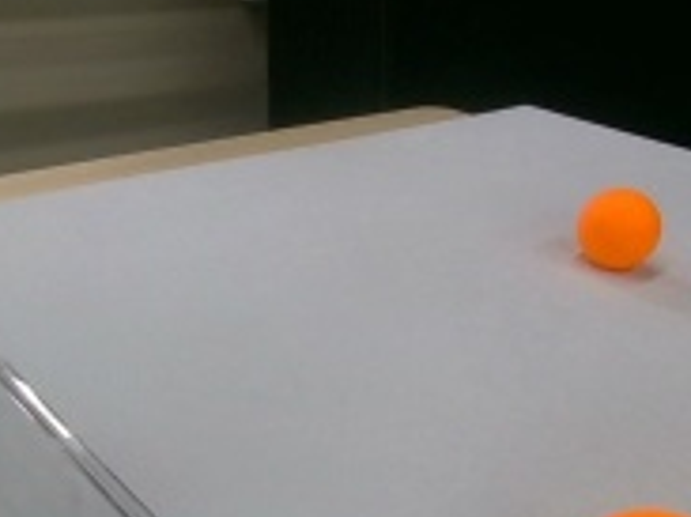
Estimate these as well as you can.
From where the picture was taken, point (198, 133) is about 1901 millimetres away.
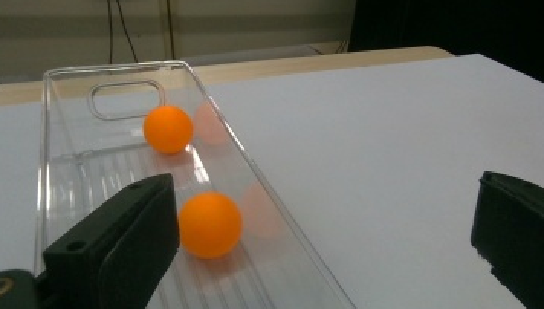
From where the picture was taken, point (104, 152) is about 292 millimetres away.
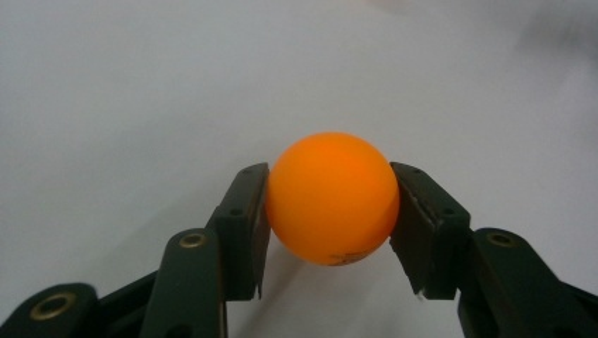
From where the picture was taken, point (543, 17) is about 297 millimetres away.
